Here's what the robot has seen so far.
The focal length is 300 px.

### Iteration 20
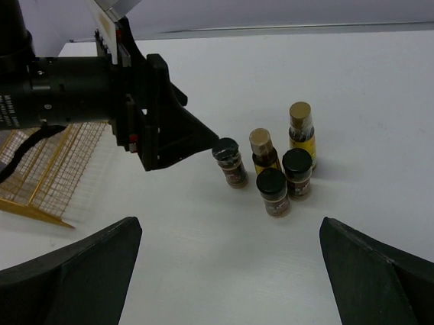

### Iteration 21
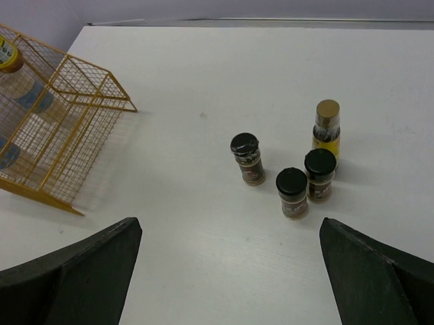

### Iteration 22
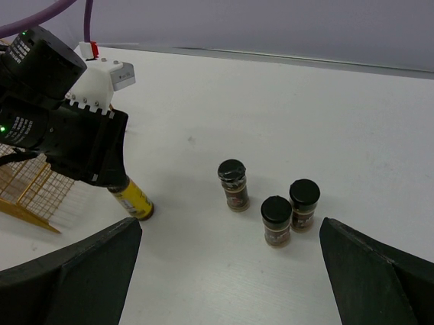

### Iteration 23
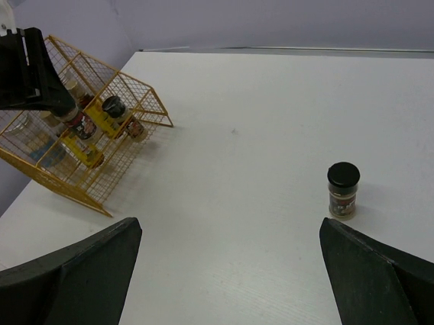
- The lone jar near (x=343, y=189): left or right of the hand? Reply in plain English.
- I'd say right.
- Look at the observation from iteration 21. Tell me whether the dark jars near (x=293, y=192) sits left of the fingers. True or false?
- false
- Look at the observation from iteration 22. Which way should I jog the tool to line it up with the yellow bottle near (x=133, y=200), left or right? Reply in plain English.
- Left, judging by the image.
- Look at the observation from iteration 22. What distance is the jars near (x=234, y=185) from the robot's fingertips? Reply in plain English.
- Around 29.8 centimetres to the jars near (x=234, y=185).
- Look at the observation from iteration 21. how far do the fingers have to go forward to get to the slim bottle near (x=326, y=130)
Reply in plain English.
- Close to 22.6 centimetres.
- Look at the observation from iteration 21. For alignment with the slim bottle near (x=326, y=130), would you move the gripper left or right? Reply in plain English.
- Looks like right.
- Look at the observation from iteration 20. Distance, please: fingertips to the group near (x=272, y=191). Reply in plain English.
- roughly 26.5 centimetres
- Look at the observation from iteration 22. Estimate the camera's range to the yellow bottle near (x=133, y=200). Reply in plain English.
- It's about 48.2 centimetres away.
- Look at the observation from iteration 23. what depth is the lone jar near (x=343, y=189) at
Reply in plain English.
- 38.9 centimetres or so.
